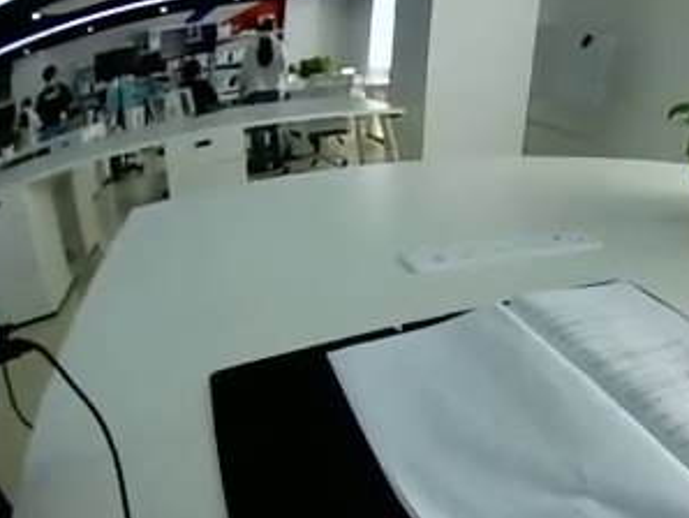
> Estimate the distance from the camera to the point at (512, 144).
3.10 m.
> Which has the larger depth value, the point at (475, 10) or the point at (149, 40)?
The point at (149, 40).
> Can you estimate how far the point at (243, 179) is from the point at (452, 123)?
1.32 m.
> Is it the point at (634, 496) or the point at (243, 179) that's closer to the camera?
The point at (634, 496).
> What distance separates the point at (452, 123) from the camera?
2.93 m.
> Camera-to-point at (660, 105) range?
2.47 m.
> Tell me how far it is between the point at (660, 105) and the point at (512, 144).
1.02 m.
